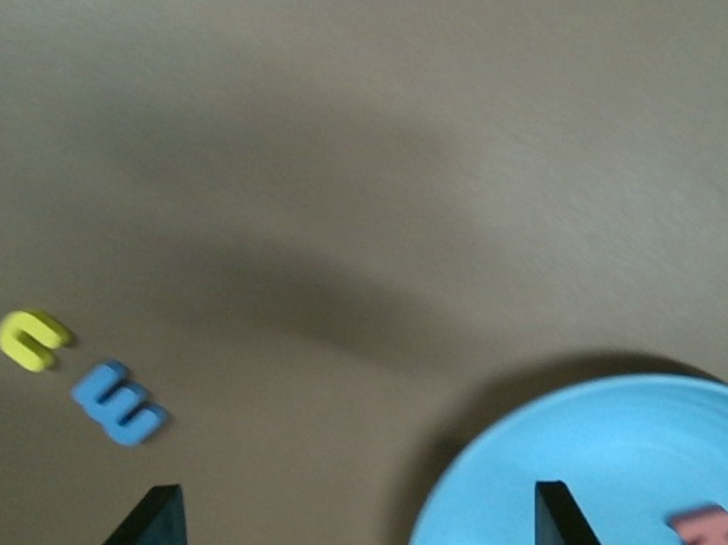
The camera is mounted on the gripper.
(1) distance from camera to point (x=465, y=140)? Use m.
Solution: I'd estimate 0.245 meters.
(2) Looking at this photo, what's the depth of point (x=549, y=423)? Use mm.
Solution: Depth: 246 millimeters.
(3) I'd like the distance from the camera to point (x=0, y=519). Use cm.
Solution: 29.7 centimeters from the camera.
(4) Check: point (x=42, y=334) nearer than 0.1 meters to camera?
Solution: Nope.
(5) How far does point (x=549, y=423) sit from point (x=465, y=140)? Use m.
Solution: They're about 0.124 meters apart.
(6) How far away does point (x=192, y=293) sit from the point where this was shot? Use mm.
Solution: 267 millimeters or so.
